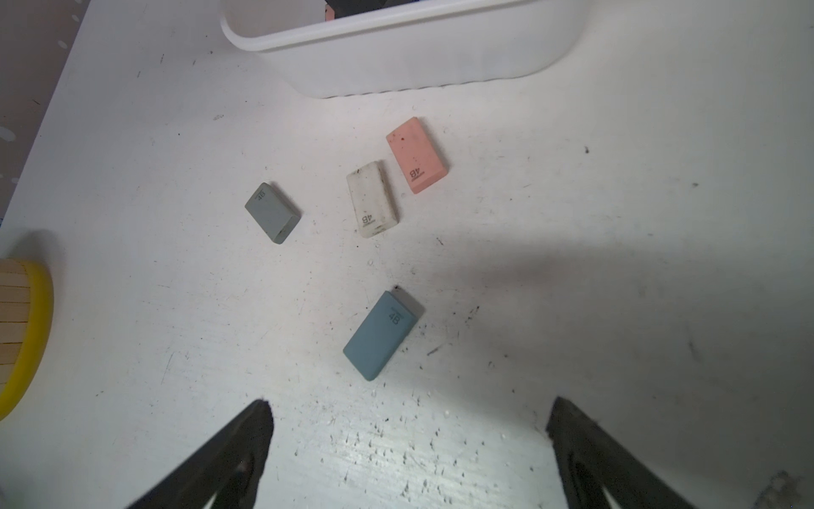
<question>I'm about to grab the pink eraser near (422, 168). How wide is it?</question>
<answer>About 0.9 in, judging by the image.</answer>
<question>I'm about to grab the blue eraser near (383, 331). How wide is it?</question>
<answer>About 1.0 in, judging by the image.</answer>
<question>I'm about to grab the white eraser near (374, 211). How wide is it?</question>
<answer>About 1.0 in, judging by the image.</answer>
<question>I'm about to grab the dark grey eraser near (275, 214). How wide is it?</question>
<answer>About 1.1 in, judging by the image.</answer>
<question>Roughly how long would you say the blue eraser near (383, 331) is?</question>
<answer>1.8 in.</answer>
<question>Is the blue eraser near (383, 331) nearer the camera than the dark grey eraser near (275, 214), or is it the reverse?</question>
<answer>The blue eraser is in front.</answer>
